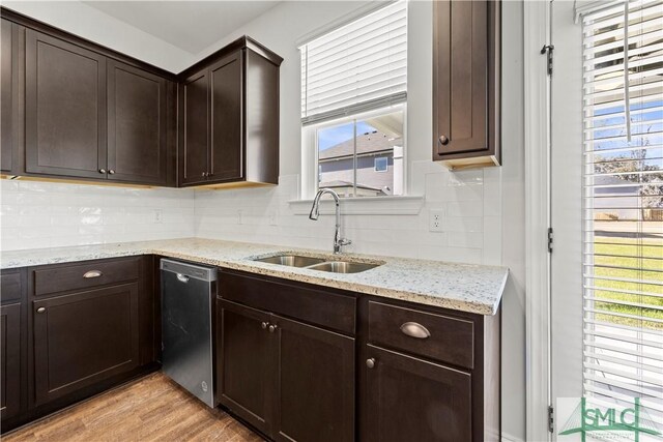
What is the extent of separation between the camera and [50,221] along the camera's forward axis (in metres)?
2.18

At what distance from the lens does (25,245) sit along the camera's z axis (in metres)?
2.08

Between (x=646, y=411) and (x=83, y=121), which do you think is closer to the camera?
(x=646, y=411)

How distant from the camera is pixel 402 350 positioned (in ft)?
3.43

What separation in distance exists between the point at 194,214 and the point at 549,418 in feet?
10.4

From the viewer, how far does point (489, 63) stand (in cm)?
121

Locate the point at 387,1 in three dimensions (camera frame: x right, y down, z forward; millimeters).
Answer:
(338, -1314, 1746)

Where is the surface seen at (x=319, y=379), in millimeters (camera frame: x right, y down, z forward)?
(-52, 686, 1263)

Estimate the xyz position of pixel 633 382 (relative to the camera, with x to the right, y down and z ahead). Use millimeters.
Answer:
(1175, 629, 1136)

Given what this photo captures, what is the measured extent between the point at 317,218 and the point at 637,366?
5.39ft

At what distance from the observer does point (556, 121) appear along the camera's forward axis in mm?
1304

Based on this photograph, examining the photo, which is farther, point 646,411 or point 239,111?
point 239,111

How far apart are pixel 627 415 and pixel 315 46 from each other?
2.62 m

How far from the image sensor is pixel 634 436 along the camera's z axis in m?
1.14

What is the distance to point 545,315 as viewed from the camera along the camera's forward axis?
1322 millimetres

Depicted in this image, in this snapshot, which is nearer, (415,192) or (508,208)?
(508,208)

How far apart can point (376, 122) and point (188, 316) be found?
174cm

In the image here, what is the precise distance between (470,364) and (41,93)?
2816 millimetres

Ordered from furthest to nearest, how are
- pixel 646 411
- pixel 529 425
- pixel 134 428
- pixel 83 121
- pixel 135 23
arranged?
pixel 135 23
pixel 83 121
pixel 134 428
pixel 529 425
pixel 646 411

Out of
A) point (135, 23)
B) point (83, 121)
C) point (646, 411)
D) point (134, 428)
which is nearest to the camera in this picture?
point (646, 411)

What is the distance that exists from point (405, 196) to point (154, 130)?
217cm

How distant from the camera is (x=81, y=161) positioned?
207 cm

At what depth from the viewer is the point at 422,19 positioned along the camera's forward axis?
1657 mm
